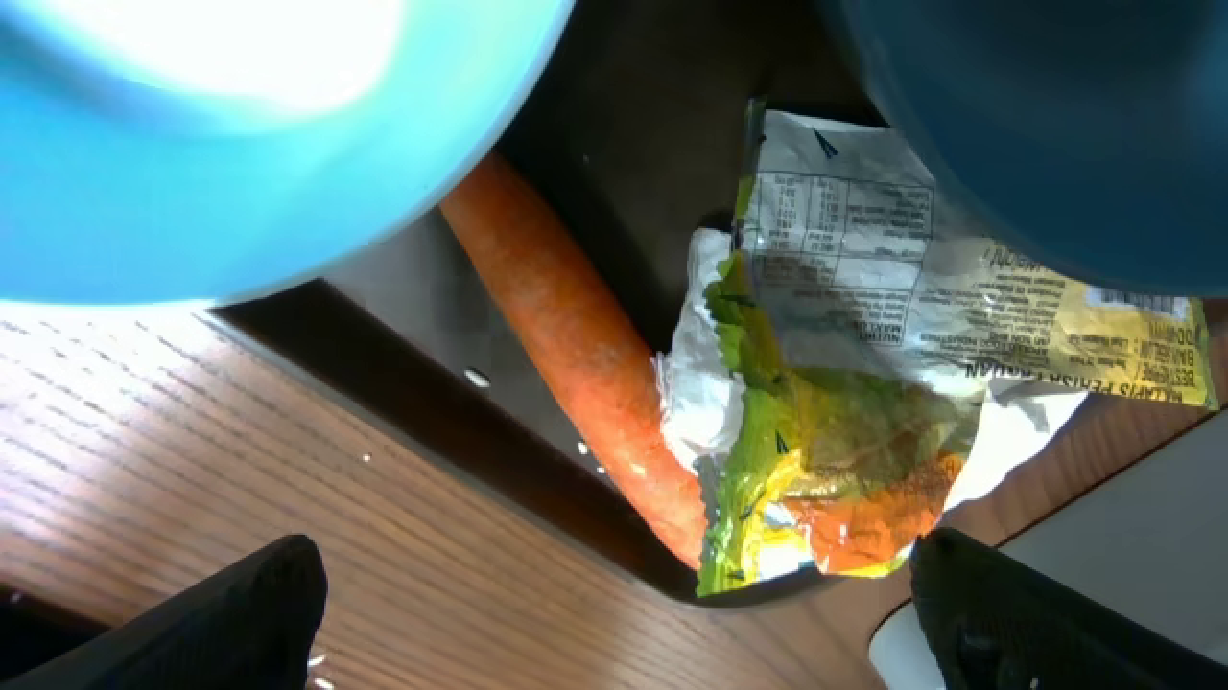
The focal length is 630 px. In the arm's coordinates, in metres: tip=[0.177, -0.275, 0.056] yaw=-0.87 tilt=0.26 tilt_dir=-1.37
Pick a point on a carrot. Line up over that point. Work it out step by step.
Carrot: pixel (586, 347)
Spot straight below the gripper: (568, 401)
Error right in the picture ≈ 0.004 m
Error up in the picture ≈ 0.012 m
Picture right, in the arm's axes = (cos(yaw), sin(yaw)) = (cos(-0.87), sin(-0.87)) = (0.645, -0.764)
Picture up, in the arm's axes = (-sin(yaw), cos(yaw)) = (0.764, 0.645)
Move = error right * picture right + error up * picture up = 0.004 * (0.645, -0.764) + 0.012 * (0.764, 0.645) = (0.012, 0.005) m
Goal = tip + move = (0.177, -0.275) + (0.012, 0.005) = (0.189, -0.270) m
Distance to move = sqrt(0.012^2 + 0.005^2) = 0.013 m
Lined up before the move (within 0.02 m)? 0.013 < 0.02, so yes
